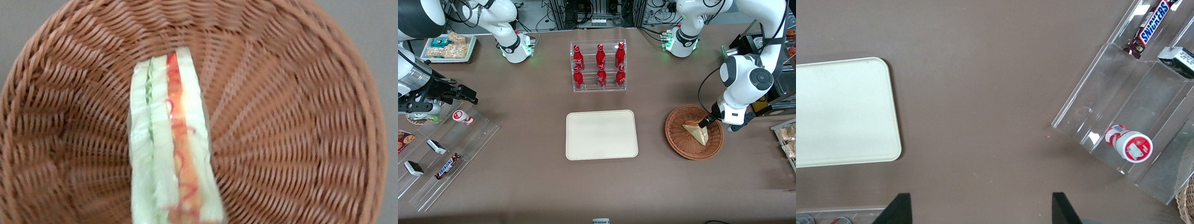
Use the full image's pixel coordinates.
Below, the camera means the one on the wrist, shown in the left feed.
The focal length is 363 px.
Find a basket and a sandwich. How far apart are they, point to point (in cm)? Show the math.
Basket: at (70, 74), depth: about 28.5 cm
Sandwich: at (173, 154), depth: about 21.4 cm
Difference across the image: about 10.2 cm
Depth difference = 28.5 - 21.4 = 7.1 cm
Total distance = sqrt(difference across the image^2 + depth difference^2) = sqrt(10.2^2 + 7.1^2) = 12.4 cm
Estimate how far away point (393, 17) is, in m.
0.311
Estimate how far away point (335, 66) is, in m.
0.268
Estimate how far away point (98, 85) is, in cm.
29.9
